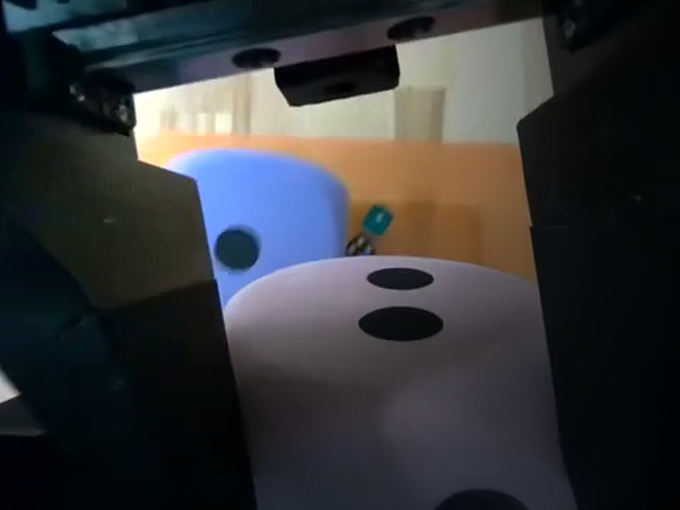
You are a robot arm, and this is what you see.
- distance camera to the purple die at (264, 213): 19.3 centimeters
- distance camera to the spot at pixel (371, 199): 28.4 centimeters
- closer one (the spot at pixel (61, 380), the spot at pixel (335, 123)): The spot at pixel (61, 380)
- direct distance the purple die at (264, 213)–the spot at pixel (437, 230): 12.9 centimeters
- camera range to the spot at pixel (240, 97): 28.9 centimeters
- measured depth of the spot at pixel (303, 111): 29.2 centimeters
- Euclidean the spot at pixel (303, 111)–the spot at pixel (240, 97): 4.1 centimeters
